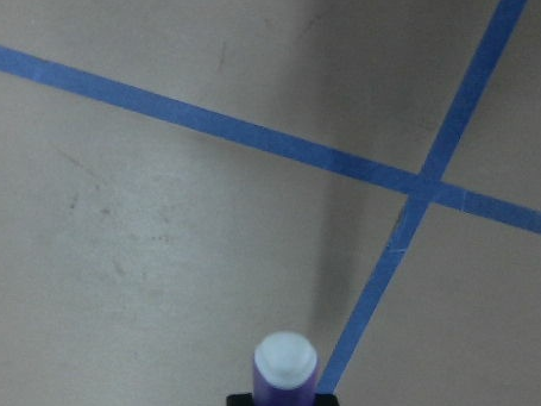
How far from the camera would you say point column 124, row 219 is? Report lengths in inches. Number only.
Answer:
9.8
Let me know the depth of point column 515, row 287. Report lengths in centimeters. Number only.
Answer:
26.9
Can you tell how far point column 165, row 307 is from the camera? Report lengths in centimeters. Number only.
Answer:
26.9
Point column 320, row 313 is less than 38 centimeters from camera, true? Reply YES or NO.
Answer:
YES
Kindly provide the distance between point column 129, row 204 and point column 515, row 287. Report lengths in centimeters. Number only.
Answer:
18.7
